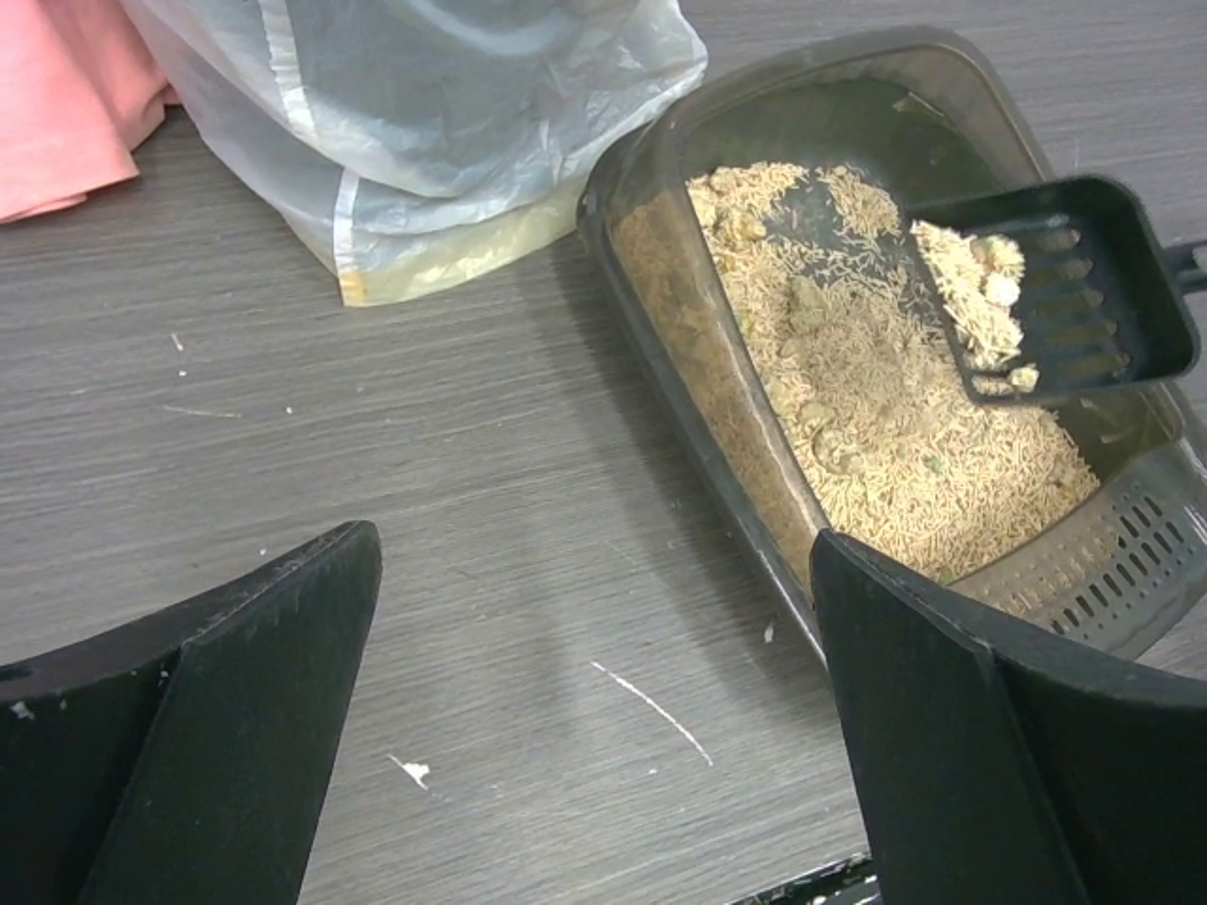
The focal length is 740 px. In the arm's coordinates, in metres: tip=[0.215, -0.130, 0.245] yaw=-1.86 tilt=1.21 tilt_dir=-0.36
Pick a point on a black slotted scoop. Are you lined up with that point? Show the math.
Black slotted scoop: at (1104, 319)
Where the gripper would land if it went straight down: (503, 635)
Offset right in the image: about 0.244 m
Offset up in the image: about 0.130 m
Image right, in the arm's axes = (cos(yaw), sin(yaw)) = (cos(-1.86), sin(-1.86)) = (-0.285, -0.958)
Image up, in the arm's axes = (-sin(yaw), cos(yaw)) = (0.958, -0.285)
Move = offset right * image right + offset up * image up = 0.244 * (-0.285, -0.958) + 0.130 * (0.958, -0.285) = (0.055, -0.271) m
New position = tip + move = (0.215, -0.130) + (0.055, -0.271) = (0.270, -0.401) m
Distance to move = sqrt(0.055^2 + (-0.271)^2) = 0.277 m
Lined up (within 0.02 m)? 0.277 >= 0.02, so no
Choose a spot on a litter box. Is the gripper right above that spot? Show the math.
Litter box: at (908, 104)
Where the gripper would land if it went straight down: (503, 635)
Offset right in the image: about 0.219 m
Offset up in the image: about 0.310 m
Image right, in the arm's axes = (cos(yaw), sin(yaw)) = (cos(-1.86), sin(-1.86)) = (-0.285, -0.958)
Image up, in the arm's axes = (-sin(yaw), cos(yaw)) = (0.958, -0.285)
Move = offset right * image right + offset up * image up = 0.219 * (-0.285, -0.958) + 0.310 * (0.958, -0.285) = (0.235, -0.298) m
New position = tip + move = (0.215, -0.130) + (0.235, -0.298) = (0.450, -0.428) m
Distance to move = sqrt(0.235^2 + (-0.298)^2) = 0.380 m
Lined up (within 0.02 m)? 0.380 >= 0.02, so no
